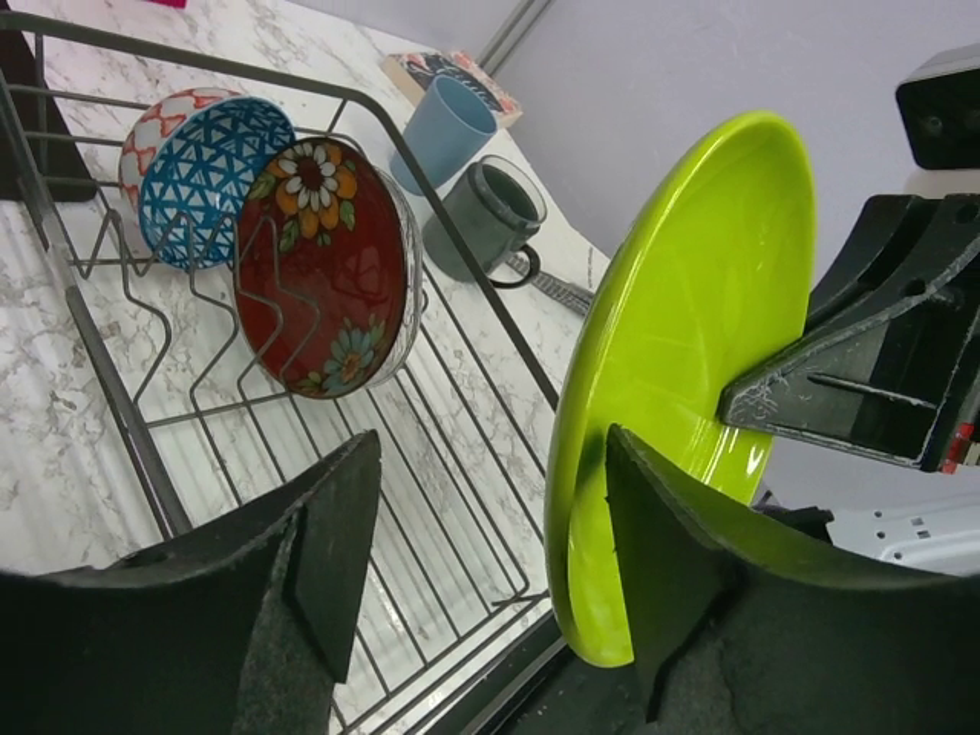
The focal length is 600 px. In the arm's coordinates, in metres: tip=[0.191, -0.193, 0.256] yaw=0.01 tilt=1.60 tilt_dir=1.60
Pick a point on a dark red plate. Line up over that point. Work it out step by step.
Dark red plate: at (325, 264)
Spot straight below the gripper: (189, 668)
Gap right in the image ≈ -0.014 m (measured in the arm's xy plane; from this camera angle, the point appears right of the landing spot)
Gap up in the image ≈ 0.213 m
Image right, in the arm's axes = (cos(yaw), sin(yaw)) = (cos(0.01), sin(0.01)) = (1.000, 0.010)
Image up, in the arm's axes = (-sin(yaw), cos(yaw)) = (-0.010, 1.000)
Move = gap right × image right + gap up × image up = -0.014 × (1.000, 0.010) + 0.213 × (-0.010, 1.000) = (-0.016, 0.213) m
New position = tip + move = (0.191, -0.193) + (-0.016, 0.213) = (0.175, 0.020) m
Distance to move = √((-0.016)² + 0.213²) = 0.214 m
Lined up already (within 0.02 m)? 0.214 ≥ 0.02, so no
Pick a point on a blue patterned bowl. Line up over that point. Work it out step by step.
Blue patterned bowl: at (207, 176)
Spot straight below the gripper: (189, 668)
Gap right in the image ≈ -0.097 m (measured in the arm's xy plane; from this camera angle, the point appears right of the landing spot)
Gap up in the image ≈ 0.280 m
Image right, in the arm's axes = (cos(yaw), sin(yaw)) = (cos(0.01), sin(0.01)) = (1.000, 0.010)
Image up, in the arm's axes = (-sin(yaw), cos(yaw)) = (-0.010, 1.000)
Move = gap right × image right + gap up × image up = -0.097 × (1.000, 0.010) + 0.280 × (-0.010, 1.000) = (-0.100, 0.279) m
New position = tip + move = (0.191, -0.193) + (-0.100, 0.279) = (0.091, 0.086) m
Distance to move = √((-0.100)² + 0.279²) = 0.296 m
Lined up already (within 0.02 m)? 0.296 ≥ 0.02, so no
